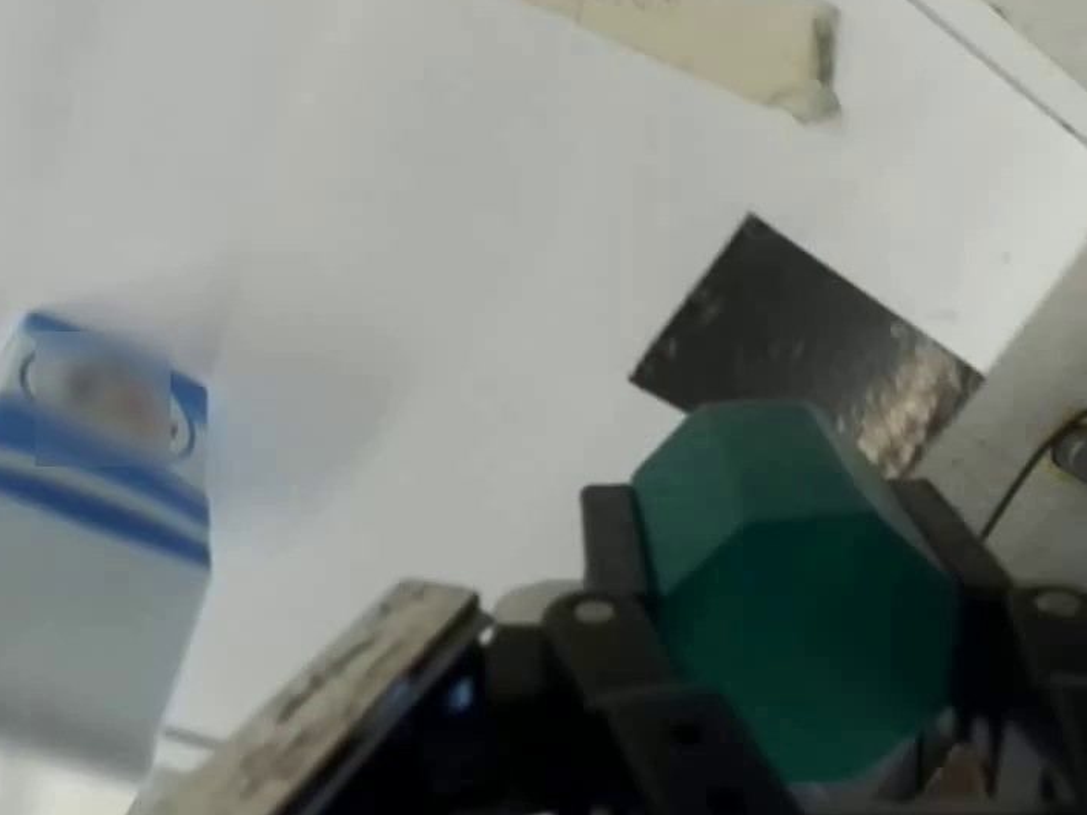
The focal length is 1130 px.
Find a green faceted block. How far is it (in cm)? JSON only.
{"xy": [802, 622], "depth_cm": 13.6}
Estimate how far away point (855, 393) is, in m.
0.291
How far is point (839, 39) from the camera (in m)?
0.250
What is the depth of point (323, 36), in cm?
22.2
